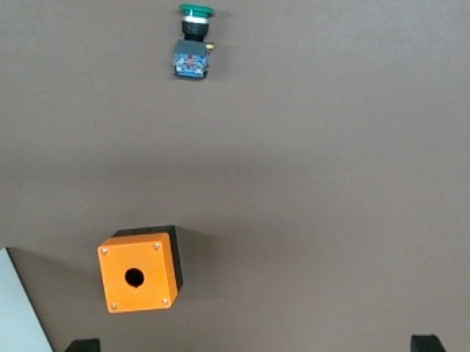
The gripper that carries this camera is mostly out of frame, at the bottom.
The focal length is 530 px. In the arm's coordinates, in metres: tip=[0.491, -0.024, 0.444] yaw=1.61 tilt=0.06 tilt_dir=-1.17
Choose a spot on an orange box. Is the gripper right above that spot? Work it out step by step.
Orange box: pixel (138, 270)
Where the gripper would land: (298, 154)
Gap right in the picture ≈ -0.177 m
Gap up in the picture ≈ -0.120 m
Picture right, in the arm's axes = (cos(yaw), sin(yaw)) = (cos(1.61), sin(1.61)) = (-0.039, 0.999)
Picture up, in the arm's axes = (-sin(yaw), cos(yaw)) = (-0.999, -0.039)
Move = gap right × picture right + gap up × picture up = -0.177 × (-0.039, 0.999) + (-0.120) × (-0.999, -0.039) = (0.127, -0.172) m
New position = tip + move = (0.491, -0.024) + (0.127, -0.172) = (0.618, -0.196) m
Length of the move = √(0.127² + (-0.172)²) = 0.214 m
Lined up (within 0.02 m)? 0.214 ≥ 0.02, so no
